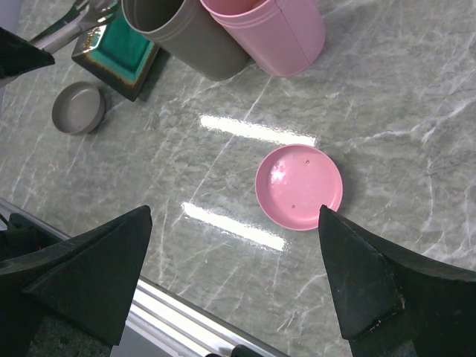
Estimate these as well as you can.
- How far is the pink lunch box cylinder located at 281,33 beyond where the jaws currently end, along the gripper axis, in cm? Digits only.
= 23.8
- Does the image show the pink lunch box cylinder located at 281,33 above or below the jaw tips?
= above
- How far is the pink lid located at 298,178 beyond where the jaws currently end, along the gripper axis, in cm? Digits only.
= 16.7
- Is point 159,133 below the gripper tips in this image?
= no
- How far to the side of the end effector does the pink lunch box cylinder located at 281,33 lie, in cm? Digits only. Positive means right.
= 4.4
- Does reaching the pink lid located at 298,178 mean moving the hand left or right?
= right
